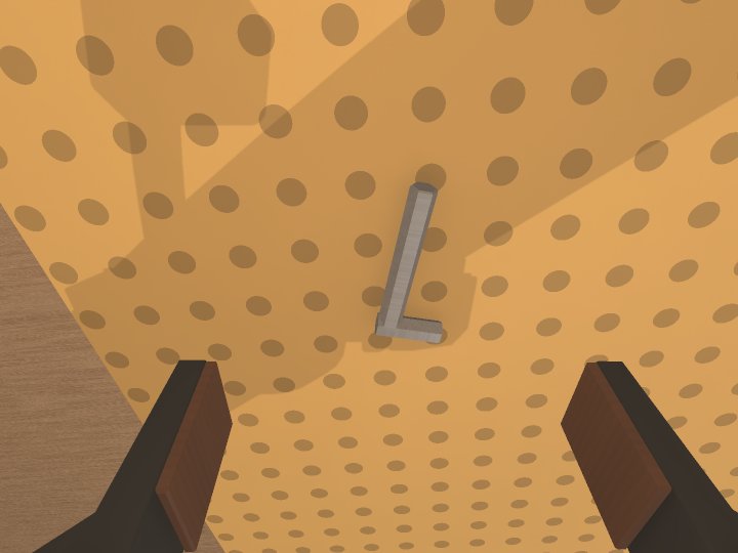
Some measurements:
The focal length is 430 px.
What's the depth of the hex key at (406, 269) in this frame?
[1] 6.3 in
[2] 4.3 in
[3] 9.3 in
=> 1
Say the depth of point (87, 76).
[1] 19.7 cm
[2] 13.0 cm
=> 2
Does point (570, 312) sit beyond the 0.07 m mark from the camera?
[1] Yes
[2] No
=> 1
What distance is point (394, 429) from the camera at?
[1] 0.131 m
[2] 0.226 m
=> 2
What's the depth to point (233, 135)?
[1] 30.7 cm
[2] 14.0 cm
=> 2
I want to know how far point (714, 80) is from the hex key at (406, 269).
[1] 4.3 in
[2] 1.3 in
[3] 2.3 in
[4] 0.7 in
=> 1
